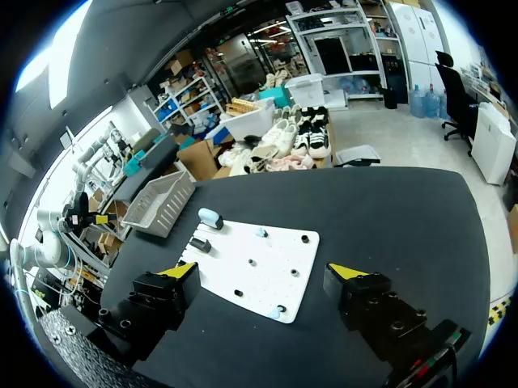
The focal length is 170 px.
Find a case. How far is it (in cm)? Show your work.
Location: (209, 217)
Endpoints: (197, 212), (223, 223)
Span in the image = √((223 − 197)² + (223 − 212)²) = 28 px
Physical span ≈ 6.3 cm
Distance = focal length × physical span ÷ span in the image = 170 × 6.3 ÷ 28 = 38.2 cm
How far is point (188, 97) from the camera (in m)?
3.008
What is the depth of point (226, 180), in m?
0.537
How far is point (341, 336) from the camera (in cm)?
16.1
